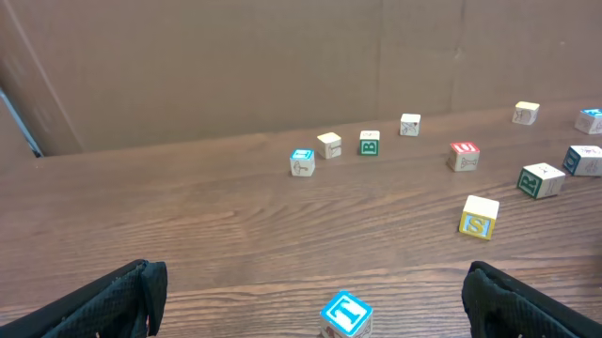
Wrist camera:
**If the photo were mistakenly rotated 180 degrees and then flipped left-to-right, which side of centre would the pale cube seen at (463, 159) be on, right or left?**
right

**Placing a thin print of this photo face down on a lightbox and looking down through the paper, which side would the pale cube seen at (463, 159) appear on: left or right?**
left

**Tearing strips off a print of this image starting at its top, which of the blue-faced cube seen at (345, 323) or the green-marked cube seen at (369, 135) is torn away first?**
the green-marked cube

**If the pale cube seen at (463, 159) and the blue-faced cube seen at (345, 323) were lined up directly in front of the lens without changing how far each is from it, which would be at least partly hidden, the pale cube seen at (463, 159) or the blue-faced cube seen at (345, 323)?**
the pale cube

